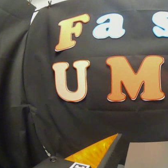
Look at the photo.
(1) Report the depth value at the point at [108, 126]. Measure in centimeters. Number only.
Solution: 90
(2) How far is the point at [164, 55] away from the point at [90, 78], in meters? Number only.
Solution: 0.54
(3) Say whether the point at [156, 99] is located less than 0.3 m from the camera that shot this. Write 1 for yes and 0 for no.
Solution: 0
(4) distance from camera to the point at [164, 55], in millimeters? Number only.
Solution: 706
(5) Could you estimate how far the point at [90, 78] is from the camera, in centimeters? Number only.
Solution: 93
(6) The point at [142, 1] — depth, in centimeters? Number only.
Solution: 78
